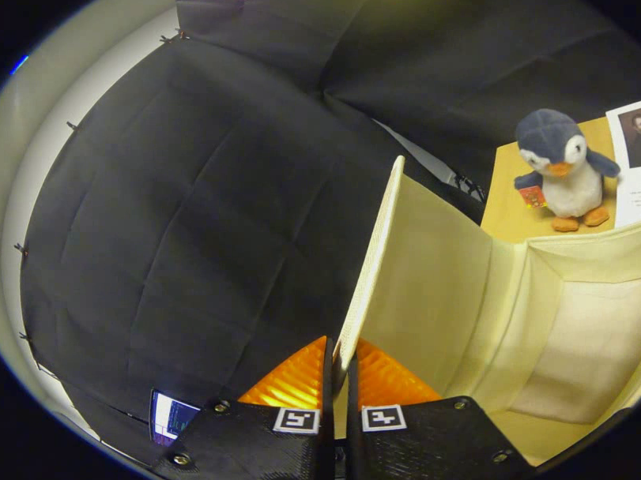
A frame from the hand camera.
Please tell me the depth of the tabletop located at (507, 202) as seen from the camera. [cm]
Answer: 49.5 cm
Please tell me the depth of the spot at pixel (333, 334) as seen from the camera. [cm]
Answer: 87.4 cm
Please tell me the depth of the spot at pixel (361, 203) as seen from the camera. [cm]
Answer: 90.0 cm
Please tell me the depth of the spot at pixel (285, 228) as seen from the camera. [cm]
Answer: 84.0 cm
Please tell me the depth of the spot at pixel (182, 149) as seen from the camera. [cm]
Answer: 73.6 cm
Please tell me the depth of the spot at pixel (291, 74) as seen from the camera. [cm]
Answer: 77.9 cm
